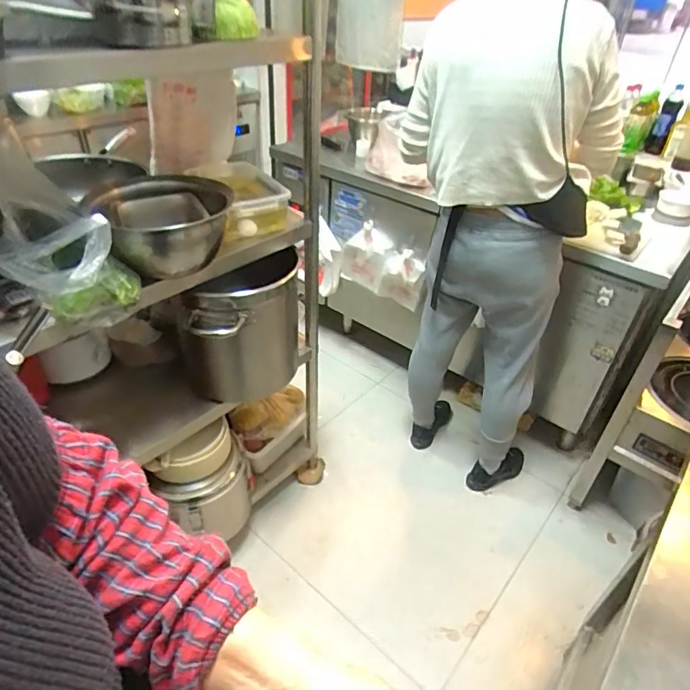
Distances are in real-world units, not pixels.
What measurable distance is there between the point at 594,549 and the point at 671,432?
0.456 m

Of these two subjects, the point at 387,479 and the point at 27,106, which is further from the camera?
the point at 27,106

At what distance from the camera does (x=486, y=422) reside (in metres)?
1.557

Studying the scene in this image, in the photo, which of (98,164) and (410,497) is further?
(410,497)

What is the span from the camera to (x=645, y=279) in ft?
4.293

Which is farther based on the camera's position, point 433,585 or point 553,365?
point 553,365

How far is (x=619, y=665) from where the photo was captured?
21.71 inches

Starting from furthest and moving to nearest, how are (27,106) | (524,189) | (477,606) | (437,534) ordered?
1. (27,106)
2. (437,534)
3. (477,606)
4. (524,189)

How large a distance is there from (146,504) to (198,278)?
2.371 ft

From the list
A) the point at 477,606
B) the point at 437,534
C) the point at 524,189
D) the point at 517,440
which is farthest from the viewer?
the point at 517,440

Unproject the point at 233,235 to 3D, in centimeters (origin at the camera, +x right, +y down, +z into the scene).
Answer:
(-24.2, -23.7, 106.3)

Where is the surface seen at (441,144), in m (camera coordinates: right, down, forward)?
(0.218, -0.451, 1.107)

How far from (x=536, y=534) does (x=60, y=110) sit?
2.714 m

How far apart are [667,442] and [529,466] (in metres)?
0.523

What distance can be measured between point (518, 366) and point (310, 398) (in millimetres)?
644

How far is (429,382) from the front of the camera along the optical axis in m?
1.620

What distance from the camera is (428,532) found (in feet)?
5.176

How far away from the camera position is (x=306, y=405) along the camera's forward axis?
1.601 m

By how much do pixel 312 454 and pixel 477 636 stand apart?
2.403 ft

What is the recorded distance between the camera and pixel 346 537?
1550 millimetres

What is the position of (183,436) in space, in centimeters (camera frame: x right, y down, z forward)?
(-41.1, 23.2, 124.6)

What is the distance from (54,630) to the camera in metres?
0.217

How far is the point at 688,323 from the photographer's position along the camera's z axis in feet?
5.915
